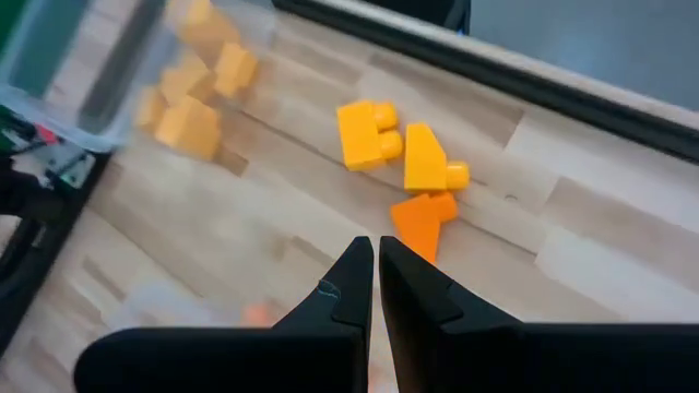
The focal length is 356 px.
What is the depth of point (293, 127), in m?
0.413
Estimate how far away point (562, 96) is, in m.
0.324
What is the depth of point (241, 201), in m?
0.418
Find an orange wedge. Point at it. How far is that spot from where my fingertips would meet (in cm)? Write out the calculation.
Where the fingertips would meet: at (383, 253), depth ~ 10.9 cm
Orange wedge: at (420, 222), depth ~ 32.3 cm
Forward = object depth - fingertip depth = 32.3 - 10.9 = 21.4 cm
Right of the fingertips ~ 5.6 cm
Down from the fingertips ~ 0.7 cm
Distance = sqrt(forward**2 + right**2 + down**2) = sqrt(21.4**2 + 5.6**2 + 0.7**2) = 22.1 cm
